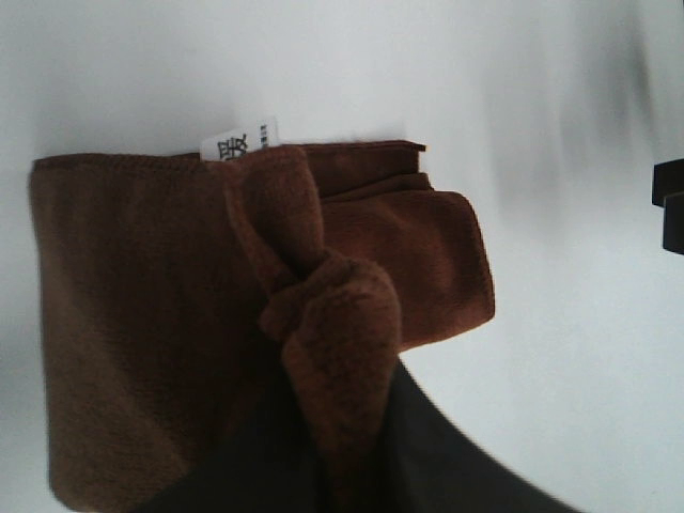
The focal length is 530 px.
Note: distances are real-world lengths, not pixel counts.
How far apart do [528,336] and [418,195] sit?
118 millimetres

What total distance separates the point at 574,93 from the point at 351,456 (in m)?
0.323

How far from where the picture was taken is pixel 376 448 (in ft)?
0.277

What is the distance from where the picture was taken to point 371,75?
269mm

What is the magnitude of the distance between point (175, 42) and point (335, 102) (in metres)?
0.077

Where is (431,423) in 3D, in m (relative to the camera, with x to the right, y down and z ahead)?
(0.014, 0.029, 0.081)

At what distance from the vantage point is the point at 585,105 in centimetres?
34.7

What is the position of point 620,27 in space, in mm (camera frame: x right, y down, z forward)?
(193, -142, 368)

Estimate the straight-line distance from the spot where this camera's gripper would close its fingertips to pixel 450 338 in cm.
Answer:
17.8

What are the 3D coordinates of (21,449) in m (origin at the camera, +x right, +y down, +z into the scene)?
(-0.114, 0.078, 0.191)

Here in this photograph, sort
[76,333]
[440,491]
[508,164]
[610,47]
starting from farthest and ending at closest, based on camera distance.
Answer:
[610,47] → [508,164] → [76,333] → [440,491]

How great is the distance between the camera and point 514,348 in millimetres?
310

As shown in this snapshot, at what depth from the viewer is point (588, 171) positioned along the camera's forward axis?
0.346m

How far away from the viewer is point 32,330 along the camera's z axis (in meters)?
0.195

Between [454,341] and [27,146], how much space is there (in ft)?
0.723

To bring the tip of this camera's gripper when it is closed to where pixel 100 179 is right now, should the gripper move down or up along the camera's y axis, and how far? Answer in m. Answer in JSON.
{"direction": "up", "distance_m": 0.051}

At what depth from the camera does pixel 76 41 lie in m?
0.206

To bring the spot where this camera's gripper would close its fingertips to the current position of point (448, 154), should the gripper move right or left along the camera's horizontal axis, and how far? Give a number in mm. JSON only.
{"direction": "right", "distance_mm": 59}

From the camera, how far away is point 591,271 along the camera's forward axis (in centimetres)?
34.6

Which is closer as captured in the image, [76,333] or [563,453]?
[76,333]

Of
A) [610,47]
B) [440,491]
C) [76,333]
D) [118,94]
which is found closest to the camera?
[440,491]

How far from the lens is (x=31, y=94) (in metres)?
0.198

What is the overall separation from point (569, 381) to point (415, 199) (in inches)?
6.53

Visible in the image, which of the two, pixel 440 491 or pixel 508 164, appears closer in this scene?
pixel 440 491

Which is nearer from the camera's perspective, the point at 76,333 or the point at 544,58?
the point at 76,333

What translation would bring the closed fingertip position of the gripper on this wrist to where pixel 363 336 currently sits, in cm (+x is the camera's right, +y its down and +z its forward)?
(0.4, -1.4, -3.1)

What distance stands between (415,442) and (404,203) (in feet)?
0.647
